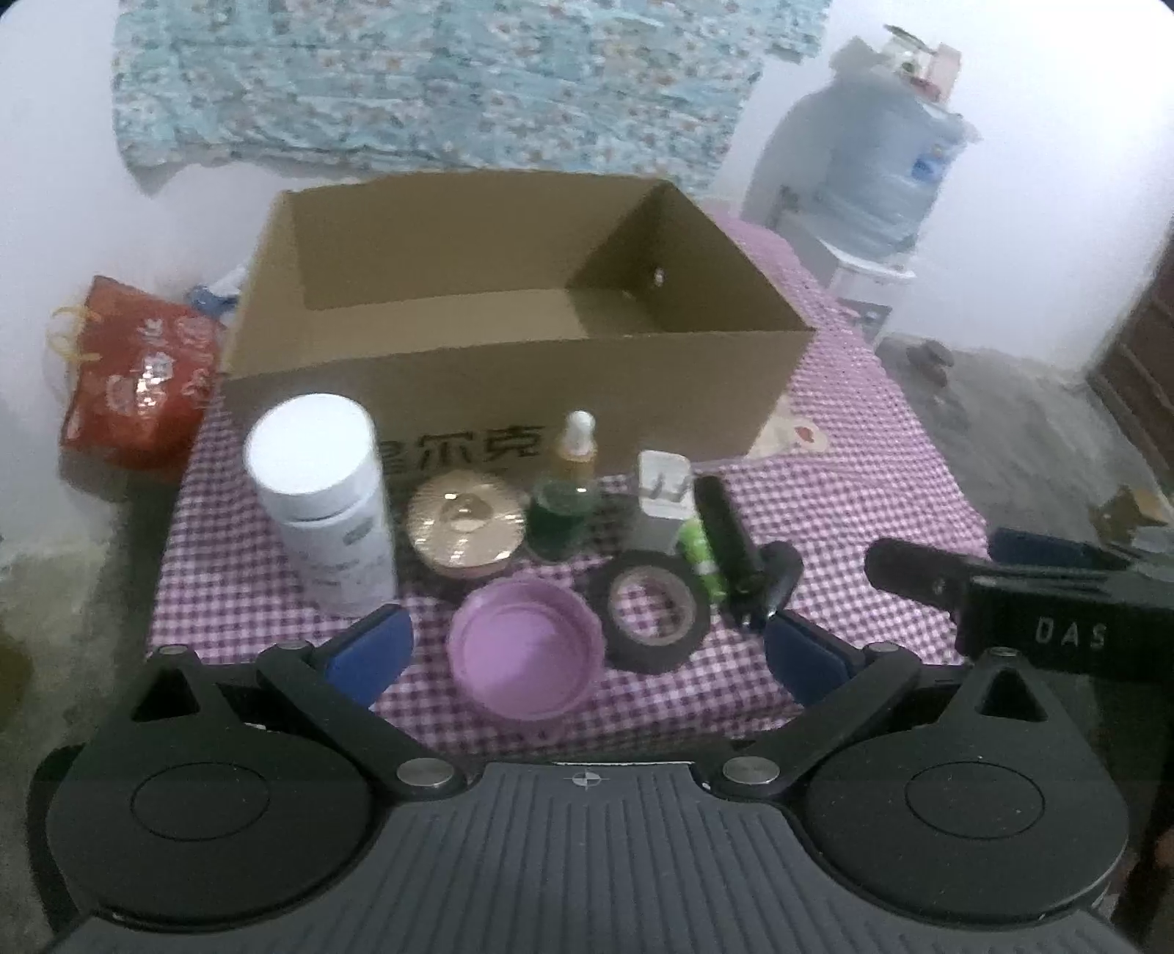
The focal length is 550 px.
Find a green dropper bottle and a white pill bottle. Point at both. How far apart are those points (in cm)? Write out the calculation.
Green dropper bottle: pixel (569, 500), depth: about 25.5 cm
White pill bottle: pixel (323, 500), depth: about 18.0 cm
Offset across the image: about 8.5 cm
Depth offset = 25.5 - 18.0 = 7.5 cm
Distance = sqrt(offset across the image^2 + depth offset^2) = sqrt(8.5^2 + 7.5^2) = 11.3 cm
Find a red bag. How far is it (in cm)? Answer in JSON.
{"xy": [133, 375], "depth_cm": 54.1}
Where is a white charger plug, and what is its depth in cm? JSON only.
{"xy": [661, 500], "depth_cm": 27.4}
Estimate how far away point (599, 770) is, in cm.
6.1
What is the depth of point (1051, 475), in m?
1.276
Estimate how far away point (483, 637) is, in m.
0.255
